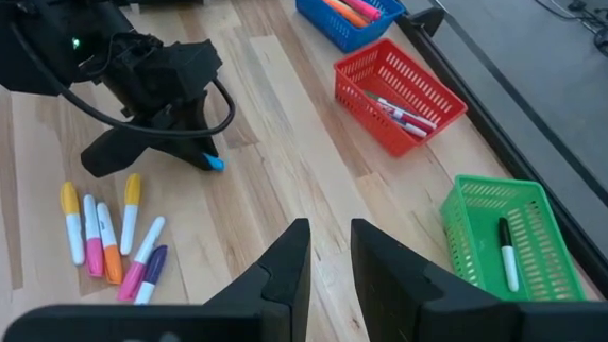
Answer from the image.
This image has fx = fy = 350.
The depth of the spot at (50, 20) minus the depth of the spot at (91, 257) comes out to -9 cm.
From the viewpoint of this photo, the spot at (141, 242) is 34 cm away.
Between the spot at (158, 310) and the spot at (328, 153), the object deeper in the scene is the spot at (328, 153).
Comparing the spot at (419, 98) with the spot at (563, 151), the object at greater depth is the spot at (563, 151).
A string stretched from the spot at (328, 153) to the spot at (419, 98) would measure 16 cm.
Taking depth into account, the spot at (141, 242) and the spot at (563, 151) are 211 cm apart.
